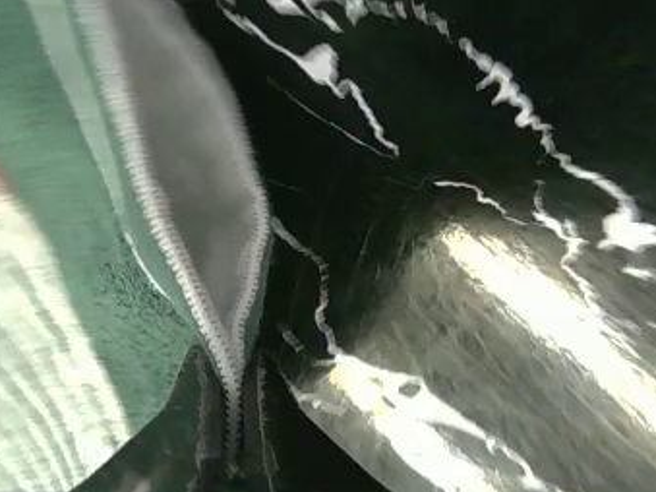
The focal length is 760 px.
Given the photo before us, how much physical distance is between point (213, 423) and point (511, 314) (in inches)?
3.47

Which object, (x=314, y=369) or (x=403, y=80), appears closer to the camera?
(x=403, y=80)

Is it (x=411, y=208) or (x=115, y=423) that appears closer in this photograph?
(x=411, y=208)

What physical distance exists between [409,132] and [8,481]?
0.223 meters

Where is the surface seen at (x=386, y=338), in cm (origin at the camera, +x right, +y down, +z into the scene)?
(1.4, 2.3, 18.8)

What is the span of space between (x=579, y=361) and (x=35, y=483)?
0.208 meters

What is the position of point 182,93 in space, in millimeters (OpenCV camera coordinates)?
(-31, -32, 161)

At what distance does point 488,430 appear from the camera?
187 mm

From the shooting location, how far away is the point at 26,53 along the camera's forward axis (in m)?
0.193

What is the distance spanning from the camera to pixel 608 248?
156 mm

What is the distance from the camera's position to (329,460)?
0.091 metres

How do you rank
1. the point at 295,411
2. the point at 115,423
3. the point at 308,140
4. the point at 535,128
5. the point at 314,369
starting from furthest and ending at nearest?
the point at 115,423 > the point at 314,369 > the point at 308,140 > the point at 535,128 > the point at 295,411

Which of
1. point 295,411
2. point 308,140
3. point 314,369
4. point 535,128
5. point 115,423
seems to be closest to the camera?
point 295,411

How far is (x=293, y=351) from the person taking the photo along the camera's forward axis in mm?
202

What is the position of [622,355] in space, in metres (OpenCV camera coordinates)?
(0.061, 0.023, 0.165)

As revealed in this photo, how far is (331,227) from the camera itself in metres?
0.181

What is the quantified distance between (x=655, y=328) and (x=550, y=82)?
54 mm

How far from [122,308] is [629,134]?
0.139 meters

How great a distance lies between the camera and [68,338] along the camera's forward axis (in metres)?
0.232

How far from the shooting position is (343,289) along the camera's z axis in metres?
0.187

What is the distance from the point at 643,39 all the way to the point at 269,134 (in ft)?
0.257

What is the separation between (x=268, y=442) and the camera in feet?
0.315
